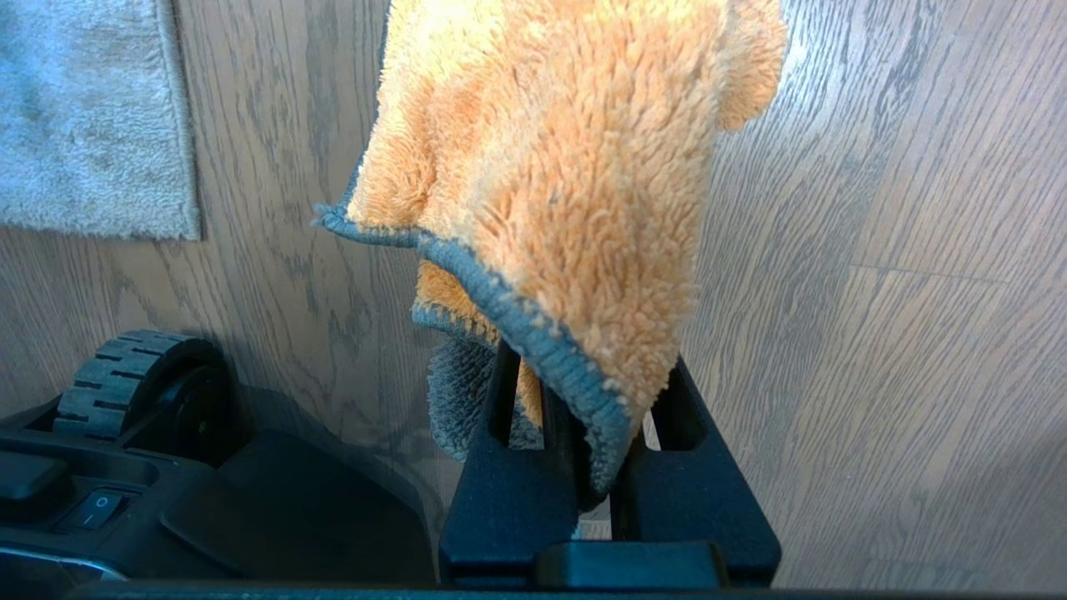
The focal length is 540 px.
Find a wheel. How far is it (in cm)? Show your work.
Location: (138, 363)
Edge pixels: (103, 345), (148, 408)
Apparent span = sqrt((148 - 103)**2 + (408 - 345)**2) = 77 px
Real span ~ 6.1 cm
Depth = focal length * real span / apparent span = 540 * 6.1 / 77 = 42.8 cm
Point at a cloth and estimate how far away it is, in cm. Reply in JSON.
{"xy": [94, 115], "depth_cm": 40.0}
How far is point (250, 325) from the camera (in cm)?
49.1
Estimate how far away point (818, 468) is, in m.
0.513
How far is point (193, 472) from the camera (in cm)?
37.9
